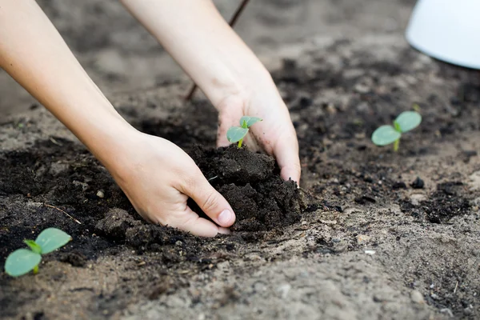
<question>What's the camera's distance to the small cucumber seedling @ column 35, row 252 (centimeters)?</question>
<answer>Looks like 68.9 cm.</answer>
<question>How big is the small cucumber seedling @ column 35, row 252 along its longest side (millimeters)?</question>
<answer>Estimated 65 mm.</answer>
